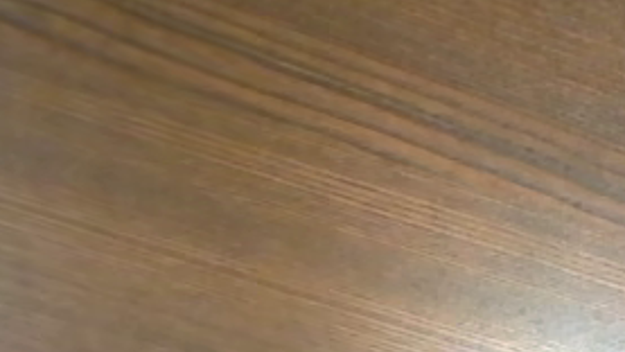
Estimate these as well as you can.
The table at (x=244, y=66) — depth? 30.2 centimeters
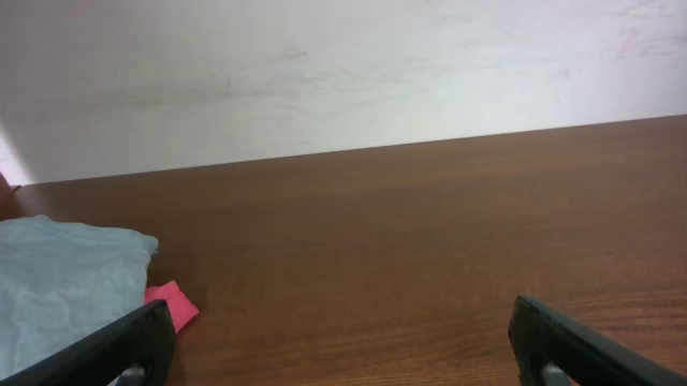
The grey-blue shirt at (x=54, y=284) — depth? 26.8 centimeters
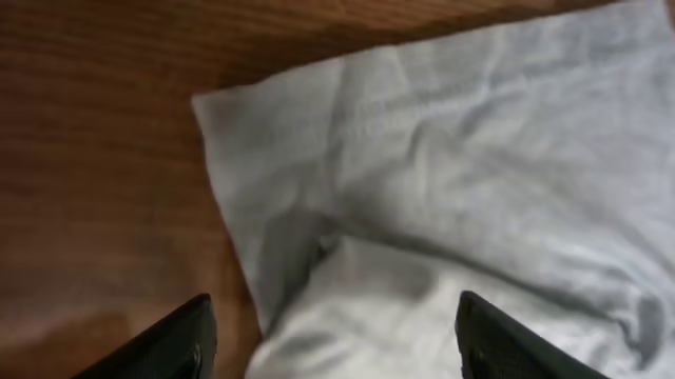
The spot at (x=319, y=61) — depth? 9.9 centimeters
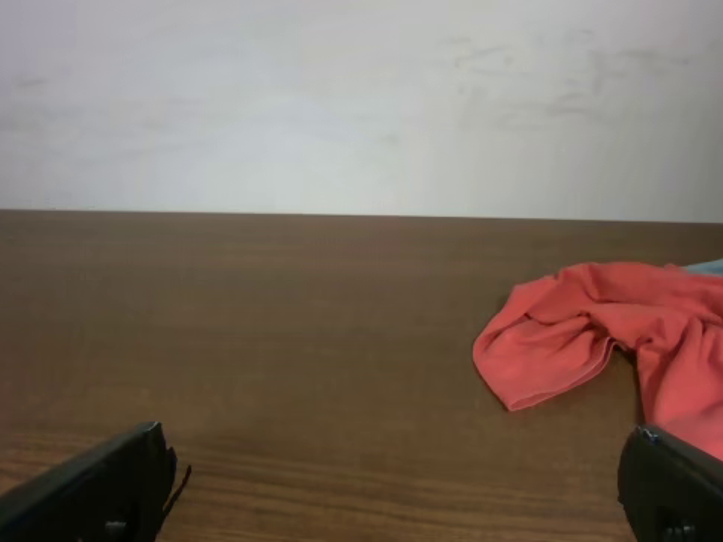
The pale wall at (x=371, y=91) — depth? 56.3 centimeters
